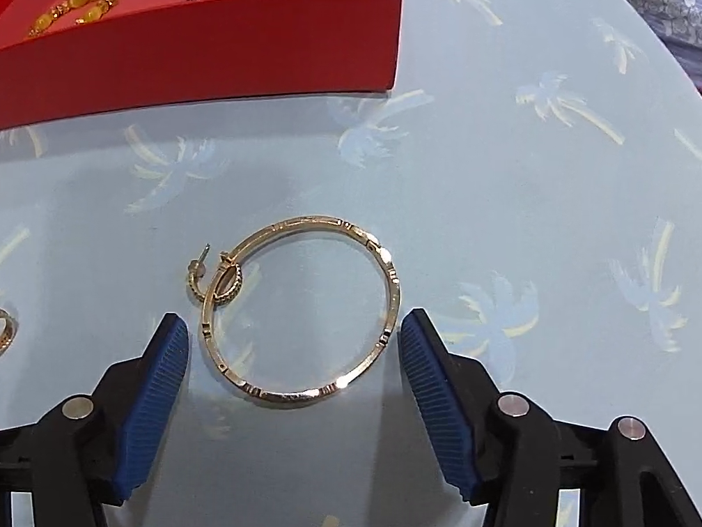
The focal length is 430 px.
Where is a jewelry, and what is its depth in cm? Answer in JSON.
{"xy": [223, 288], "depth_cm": 13.4}
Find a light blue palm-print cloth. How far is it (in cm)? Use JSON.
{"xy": [541, 172], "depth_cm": 14.6}
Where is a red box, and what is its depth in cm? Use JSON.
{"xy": [328, 34], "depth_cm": 14.9}
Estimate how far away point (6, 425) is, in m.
0.113
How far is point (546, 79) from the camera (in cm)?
17.3
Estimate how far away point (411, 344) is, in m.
0.108
